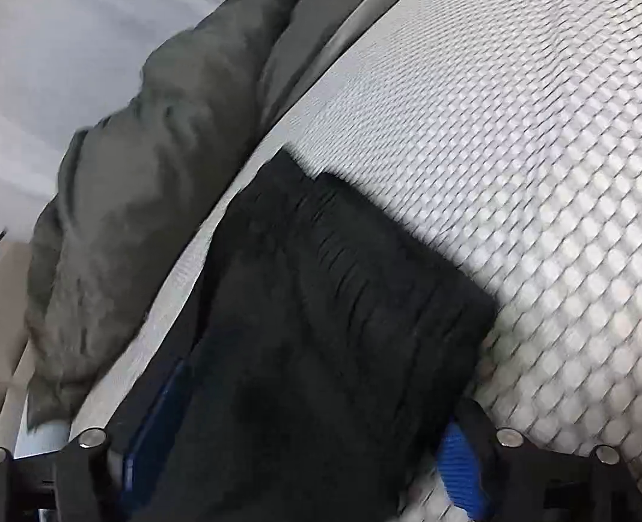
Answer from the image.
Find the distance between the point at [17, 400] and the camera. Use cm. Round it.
111 centimetres

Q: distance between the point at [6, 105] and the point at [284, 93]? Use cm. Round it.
203 centimetres

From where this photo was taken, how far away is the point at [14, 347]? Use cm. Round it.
129 centimetres

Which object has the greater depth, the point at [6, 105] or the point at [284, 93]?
the point at [6, 105]

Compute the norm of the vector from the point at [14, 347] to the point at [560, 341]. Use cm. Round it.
199 centimetres

